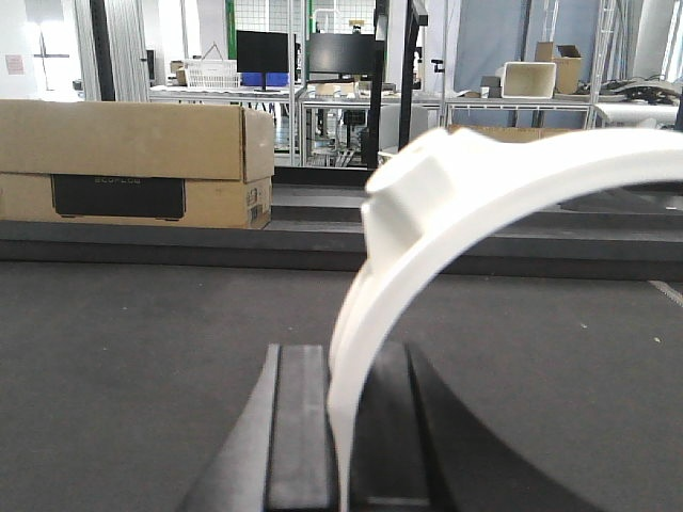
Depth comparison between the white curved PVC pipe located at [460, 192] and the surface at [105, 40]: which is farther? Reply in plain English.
I'd go with the surface at [105, 40].
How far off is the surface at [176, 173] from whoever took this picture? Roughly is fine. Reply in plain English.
About 93 centimeters.
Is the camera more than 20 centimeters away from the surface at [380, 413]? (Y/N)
N
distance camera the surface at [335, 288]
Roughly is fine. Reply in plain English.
Its depth is about 89 centimeters.
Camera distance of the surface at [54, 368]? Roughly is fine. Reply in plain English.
Depth: 66 centimeters.
